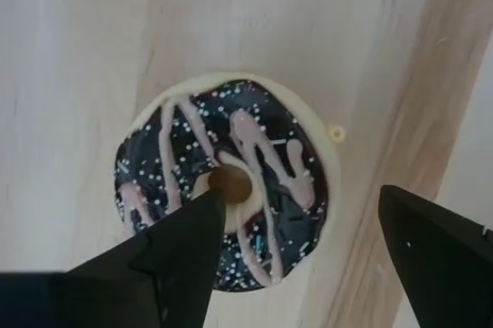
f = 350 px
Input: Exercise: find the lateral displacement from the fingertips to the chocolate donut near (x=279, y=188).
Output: It's 0.009 m left.
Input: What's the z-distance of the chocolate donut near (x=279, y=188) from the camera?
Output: I'd say 0.112 m.
